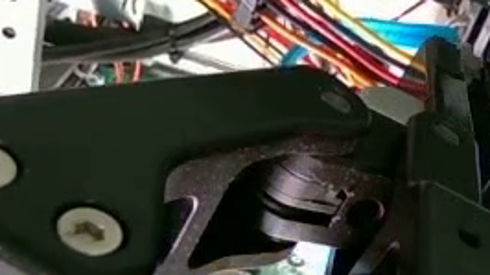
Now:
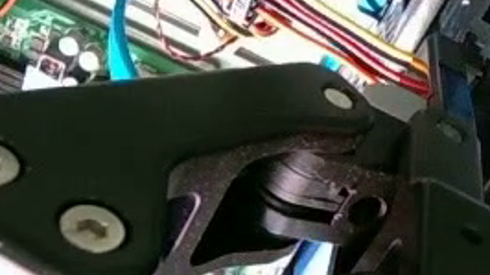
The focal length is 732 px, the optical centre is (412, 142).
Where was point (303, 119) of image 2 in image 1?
on the gripper
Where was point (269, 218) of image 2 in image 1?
on the gripper
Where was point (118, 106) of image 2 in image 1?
on the gripper
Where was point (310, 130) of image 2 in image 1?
on the gripper
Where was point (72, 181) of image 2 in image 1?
on the gripper
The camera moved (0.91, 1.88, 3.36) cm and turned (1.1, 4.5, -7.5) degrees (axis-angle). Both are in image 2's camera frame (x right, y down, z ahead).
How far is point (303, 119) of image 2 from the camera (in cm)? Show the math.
In image 1: it moves with the camera, so can't triangulate
Depth ≈ 10.4 cm
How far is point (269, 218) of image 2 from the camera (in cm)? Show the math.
In image 1: it moves with the camera, so can't triangulate
Depth ≈ 10.7 cm
